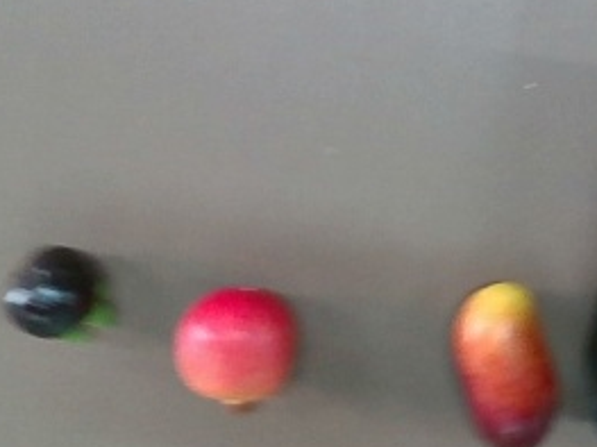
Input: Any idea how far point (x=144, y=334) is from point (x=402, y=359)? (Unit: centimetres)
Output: 19
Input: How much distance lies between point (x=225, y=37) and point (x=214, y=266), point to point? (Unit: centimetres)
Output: 16
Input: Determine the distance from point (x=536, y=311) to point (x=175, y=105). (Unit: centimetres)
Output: 30
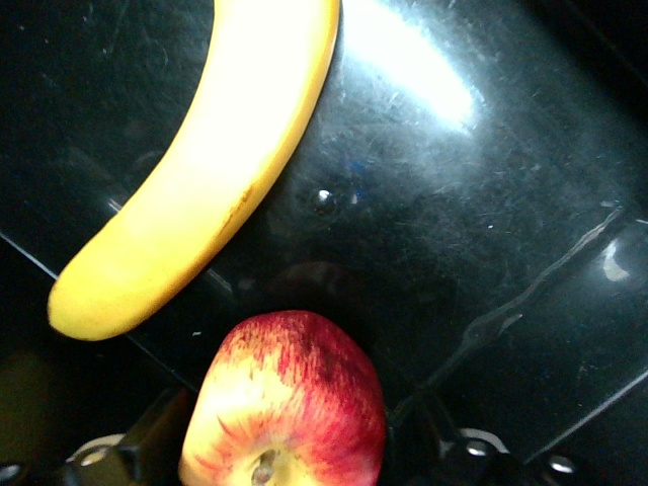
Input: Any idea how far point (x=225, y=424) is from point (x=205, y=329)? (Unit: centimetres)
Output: 7
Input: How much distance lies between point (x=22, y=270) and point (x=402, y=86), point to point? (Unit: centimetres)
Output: 18
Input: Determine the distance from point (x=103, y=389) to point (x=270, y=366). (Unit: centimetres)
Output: 9
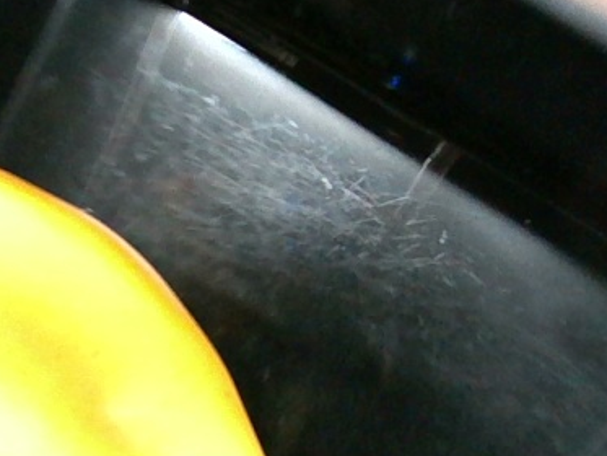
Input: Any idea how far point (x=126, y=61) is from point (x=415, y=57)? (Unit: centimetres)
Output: 9
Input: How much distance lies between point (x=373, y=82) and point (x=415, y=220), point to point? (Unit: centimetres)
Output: 4
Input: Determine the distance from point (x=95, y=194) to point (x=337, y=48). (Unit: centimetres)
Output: 9
